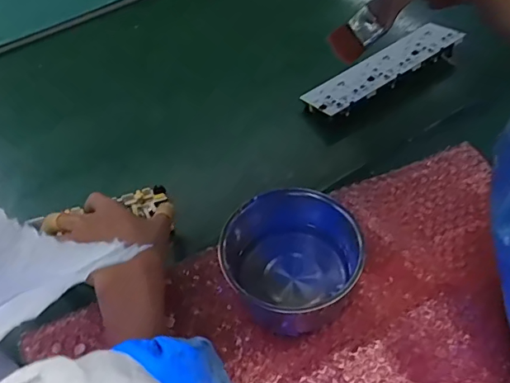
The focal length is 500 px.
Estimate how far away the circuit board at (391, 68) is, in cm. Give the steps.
Endpoints: (311, 111), (456, 30)
Actual size ≈ 21.0 cm
Apparent size = √((456 − 311)² + (111 − 30)²) = 166 px
Depth = focal length × actual size / apparent size = 500 × 21.0 / 166 = 63.3 cm
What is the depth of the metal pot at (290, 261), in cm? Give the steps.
Endpoints: (290, 188), (290, 335)
Actual size ≈ 13.1 cm
Apparent size = 335 − 188 = 147 px
Depth = focal length × actual size / apparent size = 500 × 13.1 / 147 = 44.6 cm
